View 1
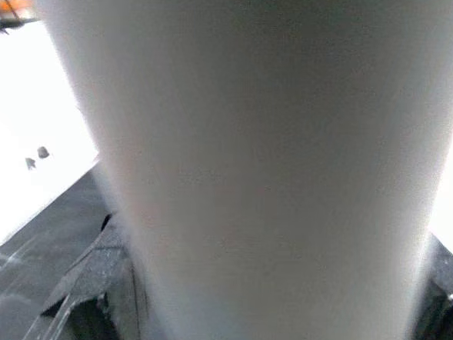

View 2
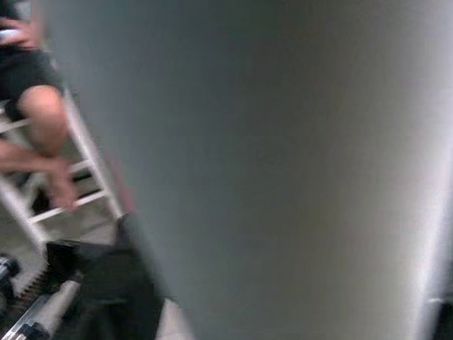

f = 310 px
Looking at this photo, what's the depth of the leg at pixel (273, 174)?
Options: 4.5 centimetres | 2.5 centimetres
4.5 centimetres

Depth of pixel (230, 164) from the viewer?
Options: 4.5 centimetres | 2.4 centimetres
4.5 centimetres

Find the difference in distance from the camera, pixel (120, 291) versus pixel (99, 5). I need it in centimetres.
2.6 centimetres

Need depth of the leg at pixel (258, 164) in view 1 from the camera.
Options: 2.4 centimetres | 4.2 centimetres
4.2 centimetres

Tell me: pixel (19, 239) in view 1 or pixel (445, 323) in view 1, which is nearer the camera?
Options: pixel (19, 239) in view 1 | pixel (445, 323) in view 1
pixel (445, 323) in view 1

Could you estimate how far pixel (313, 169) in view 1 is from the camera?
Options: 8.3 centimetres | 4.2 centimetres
4.2 centimetres

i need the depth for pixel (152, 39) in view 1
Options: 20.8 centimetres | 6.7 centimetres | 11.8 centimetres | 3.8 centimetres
3.8 centimetres

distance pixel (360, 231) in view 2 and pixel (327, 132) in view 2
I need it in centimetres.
1.9 centimetres

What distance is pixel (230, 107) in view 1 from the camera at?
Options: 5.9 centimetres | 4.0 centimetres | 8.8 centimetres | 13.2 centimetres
4.0 centimetres

